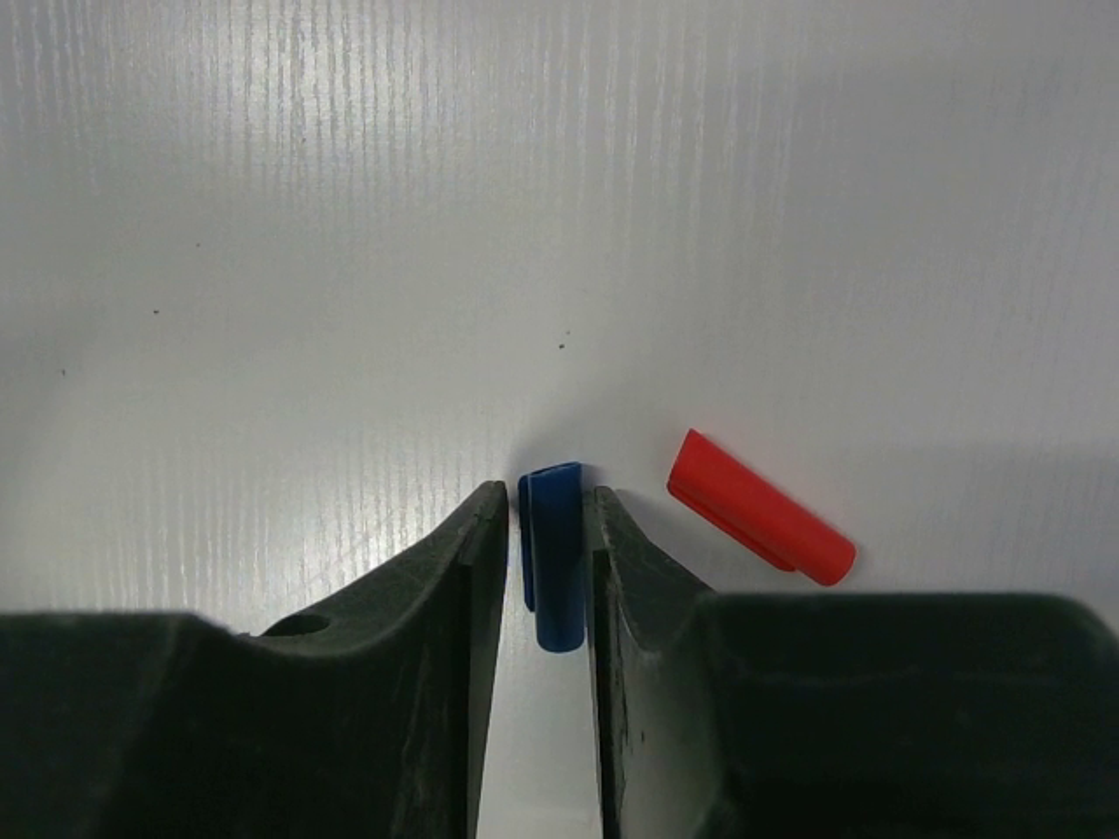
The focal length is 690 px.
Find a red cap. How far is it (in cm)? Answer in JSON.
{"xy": [736, 499], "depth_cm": 13.9}
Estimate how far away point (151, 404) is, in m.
0.165
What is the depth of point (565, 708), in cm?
16.2
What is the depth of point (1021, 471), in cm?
13.6
